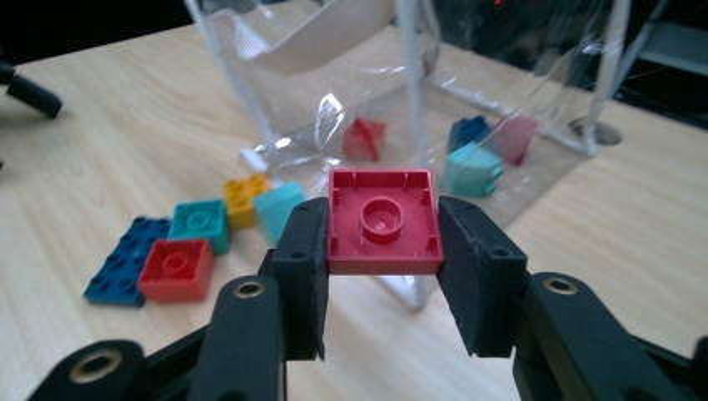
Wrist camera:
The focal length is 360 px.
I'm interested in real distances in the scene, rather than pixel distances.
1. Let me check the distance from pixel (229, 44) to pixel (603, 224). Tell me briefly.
Around 29.8 cm, point to point.
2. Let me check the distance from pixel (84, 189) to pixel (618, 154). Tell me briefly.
Around 46.4 cm, point to point.
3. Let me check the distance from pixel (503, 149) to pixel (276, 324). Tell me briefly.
Around 29.1 cm, point to point.
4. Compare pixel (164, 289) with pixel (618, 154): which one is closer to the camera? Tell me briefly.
Pixel (164, 289), it seems.
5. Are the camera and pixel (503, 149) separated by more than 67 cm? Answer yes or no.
No.
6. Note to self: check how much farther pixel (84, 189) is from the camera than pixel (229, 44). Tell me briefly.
Just about 4.2 cm.
